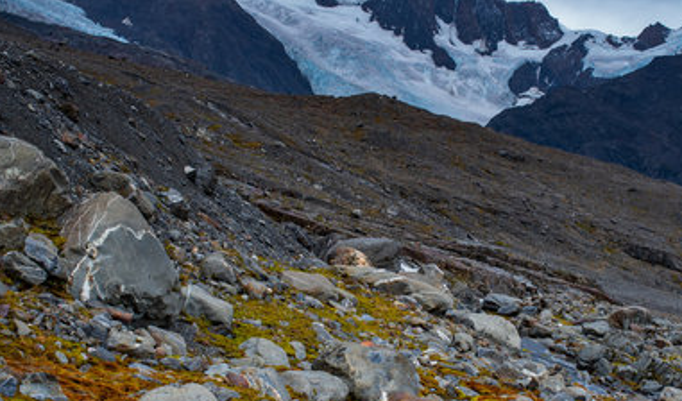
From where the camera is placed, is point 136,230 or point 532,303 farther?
point 532,303

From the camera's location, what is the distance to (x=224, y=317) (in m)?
12.5

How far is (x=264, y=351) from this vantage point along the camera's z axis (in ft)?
37.8

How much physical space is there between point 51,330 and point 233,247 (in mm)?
8874

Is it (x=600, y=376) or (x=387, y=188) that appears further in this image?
(x=387, y=188)

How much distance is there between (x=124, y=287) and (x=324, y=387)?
142 inches

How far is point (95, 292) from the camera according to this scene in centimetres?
1075

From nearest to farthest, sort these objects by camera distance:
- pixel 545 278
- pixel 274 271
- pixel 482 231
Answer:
pixel 274 271, pixel 545 278, pixel 482 231

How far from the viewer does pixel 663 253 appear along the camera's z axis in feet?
222

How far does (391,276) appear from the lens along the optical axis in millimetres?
21728

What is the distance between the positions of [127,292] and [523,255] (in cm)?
4319

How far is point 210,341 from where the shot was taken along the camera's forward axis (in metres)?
11.5

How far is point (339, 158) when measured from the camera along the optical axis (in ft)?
233

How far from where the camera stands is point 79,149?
55.2 ft

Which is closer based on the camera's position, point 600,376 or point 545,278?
point 600,376

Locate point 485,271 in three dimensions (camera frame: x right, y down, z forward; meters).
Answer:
(7.20, 3.51, 32.47)

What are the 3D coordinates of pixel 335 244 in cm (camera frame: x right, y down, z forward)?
(-19, 174, 2635)

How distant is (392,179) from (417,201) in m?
5.93

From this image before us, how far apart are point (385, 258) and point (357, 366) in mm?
16005

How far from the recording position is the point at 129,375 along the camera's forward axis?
28.5 ft

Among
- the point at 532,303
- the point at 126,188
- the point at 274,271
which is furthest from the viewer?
the point at 532,303

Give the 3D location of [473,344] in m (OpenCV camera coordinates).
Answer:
(3.59, 3.91, 17.69)

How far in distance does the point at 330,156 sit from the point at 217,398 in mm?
61698
